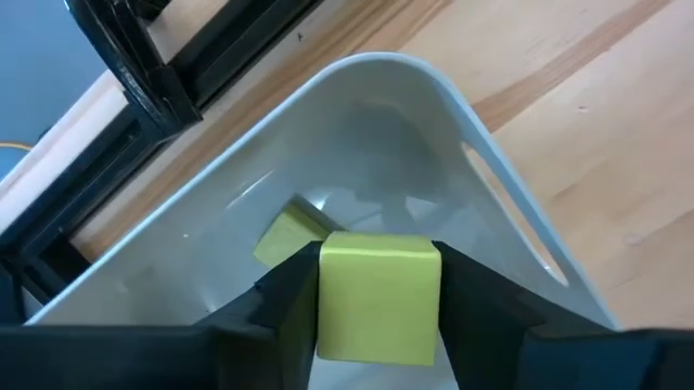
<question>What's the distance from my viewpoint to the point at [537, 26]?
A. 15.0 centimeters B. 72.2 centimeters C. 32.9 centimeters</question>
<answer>A.</answer>
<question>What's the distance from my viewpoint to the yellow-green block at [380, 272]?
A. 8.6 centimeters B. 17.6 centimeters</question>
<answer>A.</answer>
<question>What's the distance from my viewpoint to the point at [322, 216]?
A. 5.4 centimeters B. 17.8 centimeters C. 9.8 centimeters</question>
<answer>B.</answer>
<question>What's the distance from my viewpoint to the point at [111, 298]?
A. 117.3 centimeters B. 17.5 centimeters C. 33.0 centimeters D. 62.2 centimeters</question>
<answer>B.</answer>
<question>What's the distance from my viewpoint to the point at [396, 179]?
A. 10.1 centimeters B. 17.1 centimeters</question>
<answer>B.</answer>
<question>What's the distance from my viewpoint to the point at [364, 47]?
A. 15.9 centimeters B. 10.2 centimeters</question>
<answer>A.</answer>
